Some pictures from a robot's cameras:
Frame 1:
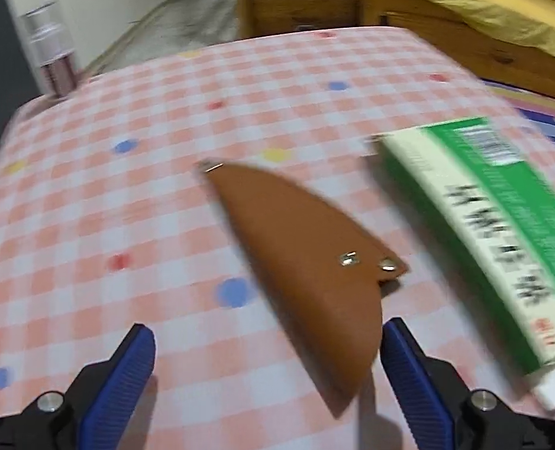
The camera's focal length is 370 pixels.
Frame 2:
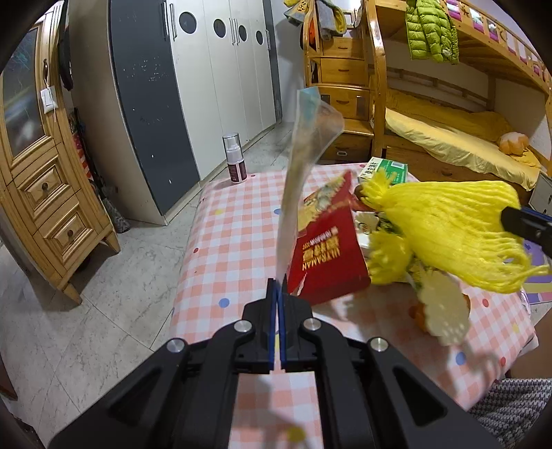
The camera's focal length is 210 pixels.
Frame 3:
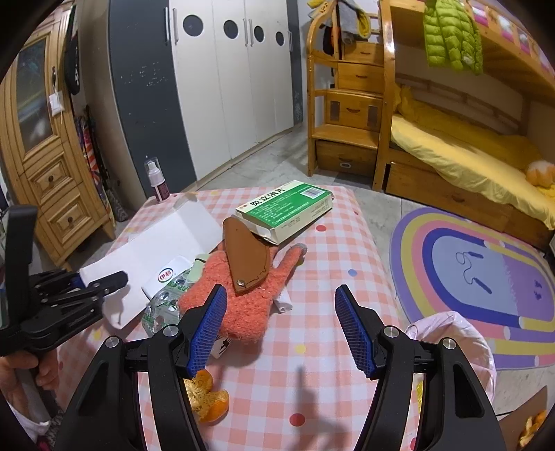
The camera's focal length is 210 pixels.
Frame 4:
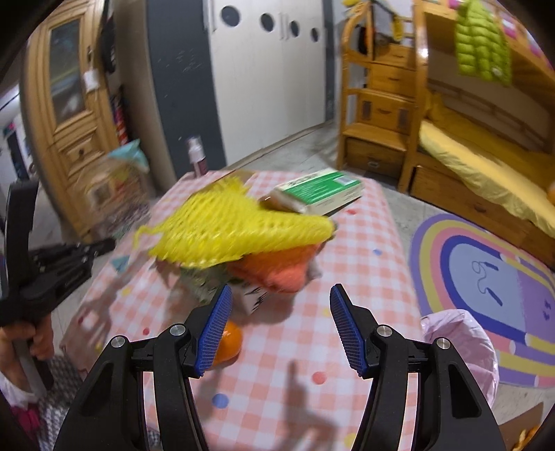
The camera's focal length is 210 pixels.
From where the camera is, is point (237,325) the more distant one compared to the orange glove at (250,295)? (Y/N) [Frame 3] N.
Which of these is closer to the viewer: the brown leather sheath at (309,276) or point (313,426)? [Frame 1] It looks like point (313,426) is nearer.
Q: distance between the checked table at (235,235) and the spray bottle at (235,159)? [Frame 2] About 16.5 cm apart.
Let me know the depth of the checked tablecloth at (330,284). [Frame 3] I'd estimate 23.3 cm.
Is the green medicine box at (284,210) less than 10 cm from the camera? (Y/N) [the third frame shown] N.
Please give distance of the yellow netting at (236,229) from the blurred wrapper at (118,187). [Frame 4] I'd say 15.9 cm.
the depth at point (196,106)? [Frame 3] 105.6 cm, roughly.
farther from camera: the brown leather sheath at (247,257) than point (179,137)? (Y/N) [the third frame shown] N.
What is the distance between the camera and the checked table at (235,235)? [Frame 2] 28.6 cm, roughly.
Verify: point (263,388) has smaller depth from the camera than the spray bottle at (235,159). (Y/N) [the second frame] Y.
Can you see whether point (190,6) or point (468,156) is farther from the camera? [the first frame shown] Point (190,6).
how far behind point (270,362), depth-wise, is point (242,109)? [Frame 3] It's 126.1 cm deeper.
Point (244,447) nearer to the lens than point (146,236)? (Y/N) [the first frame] Y.
